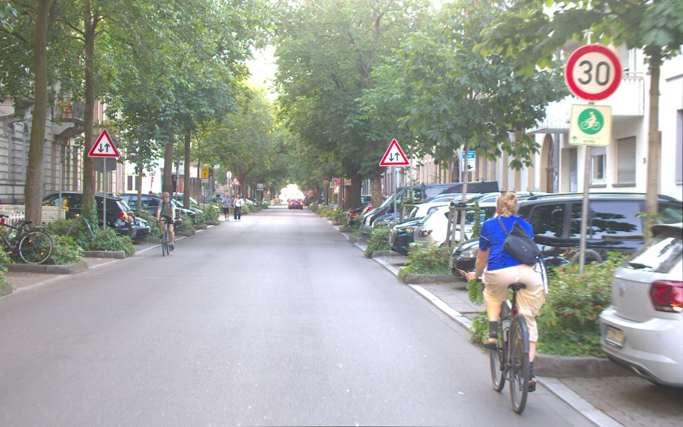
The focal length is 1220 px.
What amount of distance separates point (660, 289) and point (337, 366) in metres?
3.75

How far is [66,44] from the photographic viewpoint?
29.2m

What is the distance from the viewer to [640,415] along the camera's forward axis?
9164 mm

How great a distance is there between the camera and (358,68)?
4403cm

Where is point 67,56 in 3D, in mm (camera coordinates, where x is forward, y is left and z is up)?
(28787, 6408, 3575)

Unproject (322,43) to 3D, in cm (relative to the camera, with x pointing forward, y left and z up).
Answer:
(4507, 61, 607)

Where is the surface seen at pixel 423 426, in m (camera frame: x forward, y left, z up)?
(8.70, -0.60, -1.54)

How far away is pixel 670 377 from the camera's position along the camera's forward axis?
28.3 ft

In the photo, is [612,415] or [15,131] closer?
[612,415]

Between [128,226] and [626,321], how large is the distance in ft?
88.1

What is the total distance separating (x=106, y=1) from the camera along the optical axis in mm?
26911

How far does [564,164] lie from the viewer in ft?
142

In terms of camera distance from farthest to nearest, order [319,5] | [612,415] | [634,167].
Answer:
[319,5] → [634,167] → [612,415]

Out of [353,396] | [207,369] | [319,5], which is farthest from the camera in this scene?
[319,5]

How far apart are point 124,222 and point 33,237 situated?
434 inches

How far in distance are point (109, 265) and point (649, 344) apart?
66.1ft

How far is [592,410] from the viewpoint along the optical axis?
9.45 metres

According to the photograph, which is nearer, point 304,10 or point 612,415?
point 612,415

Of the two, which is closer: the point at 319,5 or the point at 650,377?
the point at 650,377

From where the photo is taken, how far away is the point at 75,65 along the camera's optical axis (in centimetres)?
2951

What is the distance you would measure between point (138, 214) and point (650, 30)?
25.2 metres

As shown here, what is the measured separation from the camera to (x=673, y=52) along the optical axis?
9.94 meters

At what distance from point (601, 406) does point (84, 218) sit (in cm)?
2509
